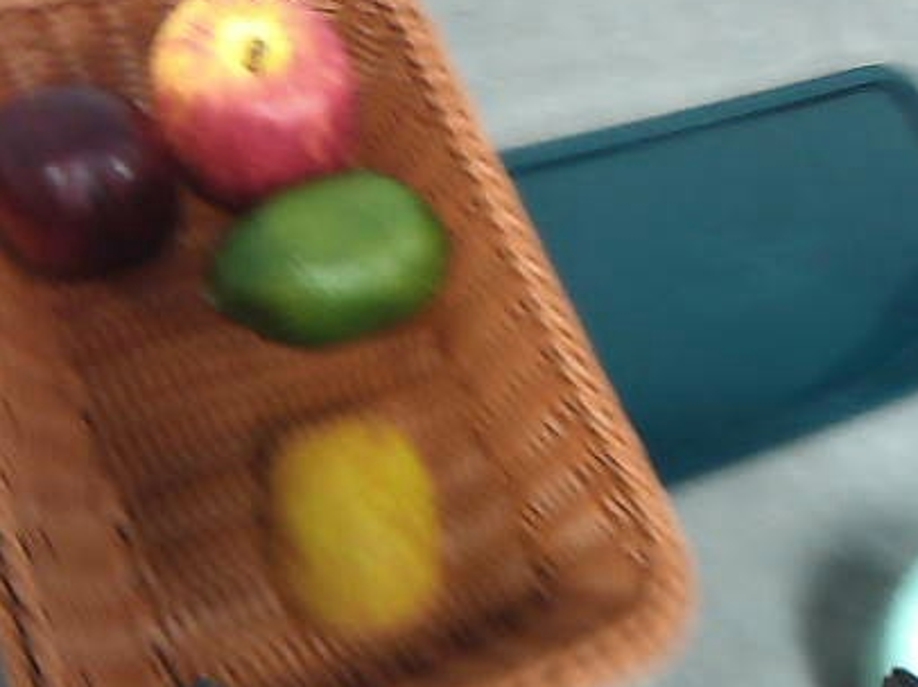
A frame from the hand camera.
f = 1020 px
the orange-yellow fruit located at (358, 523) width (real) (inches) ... 2
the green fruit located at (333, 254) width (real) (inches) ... 2
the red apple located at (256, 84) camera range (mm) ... 342
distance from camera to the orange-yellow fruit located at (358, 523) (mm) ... 314
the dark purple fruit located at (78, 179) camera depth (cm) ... 33
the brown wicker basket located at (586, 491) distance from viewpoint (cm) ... 35
